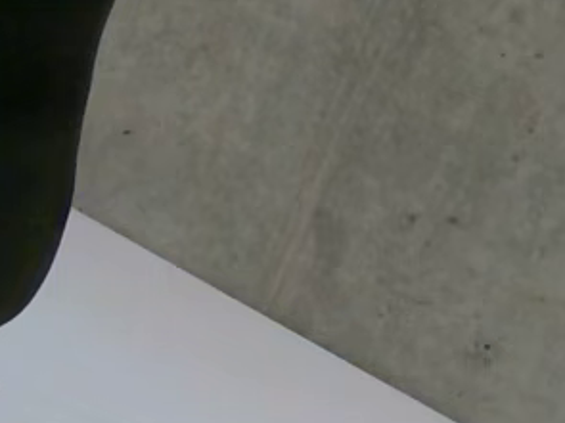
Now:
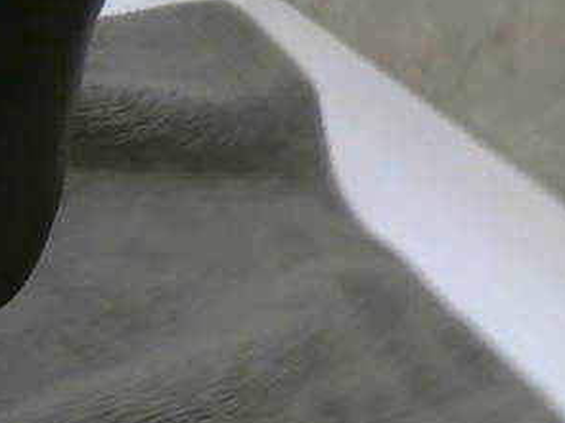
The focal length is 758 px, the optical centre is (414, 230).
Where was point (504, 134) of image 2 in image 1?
[143, 226]
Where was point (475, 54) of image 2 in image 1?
[104, 151]
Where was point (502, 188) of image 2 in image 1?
[142, 282]
